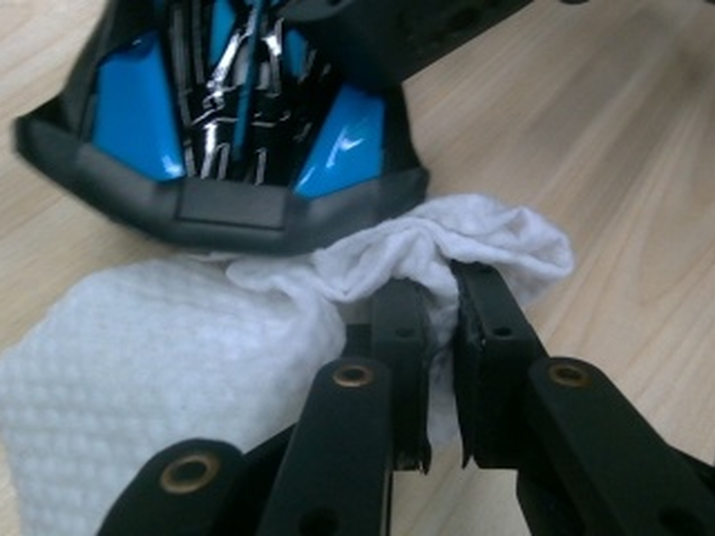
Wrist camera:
<question>More than 170 mm between the camera and pixel <392, 32>?</question>
<answer>no</answer>
<question>quick check: pixel <707, 74> or the bunched white wipe at <182, 358> closer to cam?</question>
<answer>bunched white wipe at <182, 358></answer>
<question>How far off is pixel <233, 135> from whoever took this picture? Measure in millimetres.</question>
<answer>91</answer>
<question>Report the depth value at pixel <39, 45>. Measure in millimetres.</question>
<answer>123</answer>
<question>For this image, determine the depth of pixel <206, 266>. Measure in millimetres.</question>
<answer>94</answer>
<question>From where this photo was taken, how far away is pixel <340, 387>? Measure in millimetres.</question>
<answer>62</answer>
<question>Length of the straight line joining the bunched white wipe at <182, 358> and pixel <155, 389>? Measure in millimetres.</question>
<answer>6</answer>
